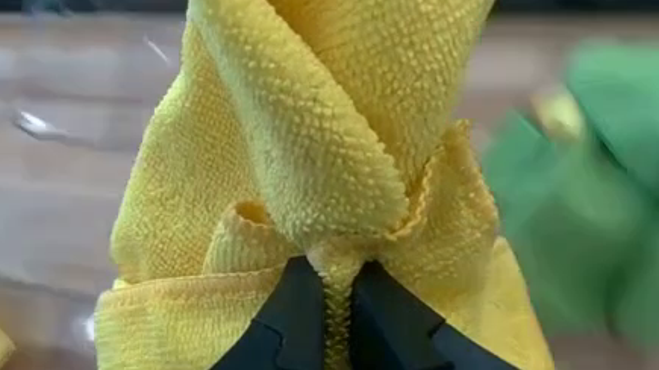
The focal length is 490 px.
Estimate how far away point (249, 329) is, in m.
0.072
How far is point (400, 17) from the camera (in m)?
0.097
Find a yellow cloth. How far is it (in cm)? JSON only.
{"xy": [306, 158], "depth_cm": 9.9}
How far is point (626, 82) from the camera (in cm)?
32.1
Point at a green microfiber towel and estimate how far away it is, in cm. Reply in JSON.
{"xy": [637, 211], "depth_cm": 30.1}
